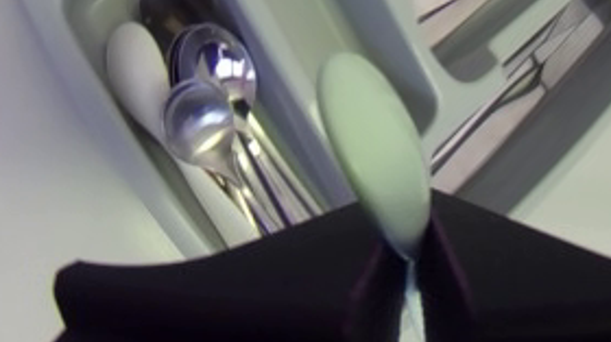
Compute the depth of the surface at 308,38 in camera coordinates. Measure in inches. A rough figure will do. 8 inches
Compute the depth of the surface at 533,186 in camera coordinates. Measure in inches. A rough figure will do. 9 inches
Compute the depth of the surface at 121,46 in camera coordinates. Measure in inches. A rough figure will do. 7 inches
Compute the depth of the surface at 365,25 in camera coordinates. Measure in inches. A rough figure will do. 8 inches
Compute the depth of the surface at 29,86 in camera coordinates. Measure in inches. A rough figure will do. 7 inches
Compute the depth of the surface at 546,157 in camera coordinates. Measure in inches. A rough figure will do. 9 inches
